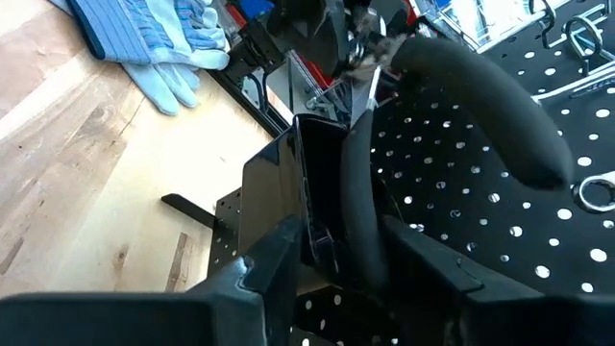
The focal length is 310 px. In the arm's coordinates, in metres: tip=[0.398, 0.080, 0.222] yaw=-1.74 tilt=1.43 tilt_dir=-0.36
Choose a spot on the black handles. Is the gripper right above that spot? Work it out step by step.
Black handles: pixel (357, 211)
Going straight down, the gripper lands at: (322, 236)
Gap right in the picture ≈ -0.009 m (as if seen from straight overhead; perspective puts the point's pixel right of the landing spot)
Gap up in the picture ≈ -0.010 m (as if seen from straight overhead; perspective puts the point's pixel above the landing spot)
Picture right, in the arm's axes = (cos(yaw), sin(yaw)) = (cos(-1.74), sin(-1.74)) = (-0.168, -0.986)
Picture up, in the arm's axes = (-sin(yaw), cos(yaw)) = (0.986, -0.168)
Move = gap right × picture right + gap up × picture up = -0.009 × (-0.168, -0.986) + (-0.010) × (0.986, -0.168) = (-0.008, 0.011) m
Goal = tip + move = (0.398, 0.080) + (-0.008, 0.011) = (0.390, 0.091) m
Distance to move = √((-0.008)² + 0.011²) = 0.014 m
Lined up (within 0.02 m)? 0.014 < 0.02, so yes
